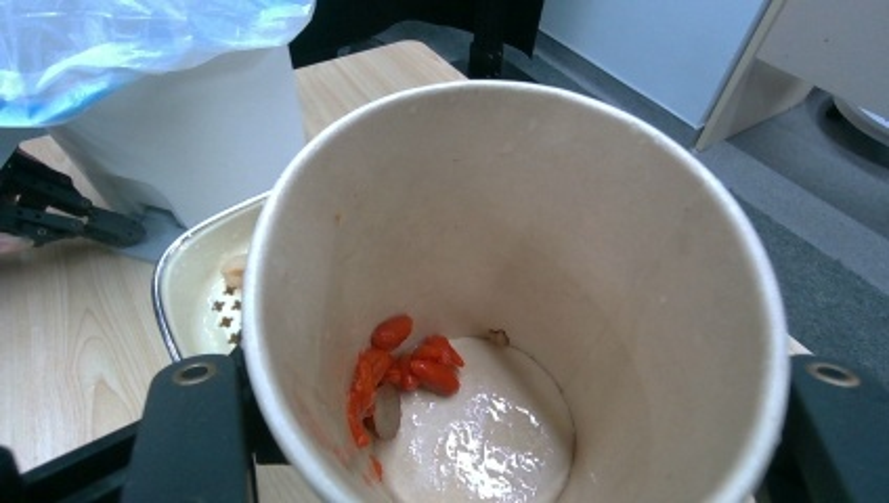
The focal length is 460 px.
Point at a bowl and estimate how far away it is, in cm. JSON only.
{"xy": [489, 206], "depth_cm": 12.2}
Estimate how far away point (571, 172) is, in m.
0.101
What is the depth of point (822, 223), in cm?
130.6
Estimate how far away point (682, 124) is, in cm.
151.0
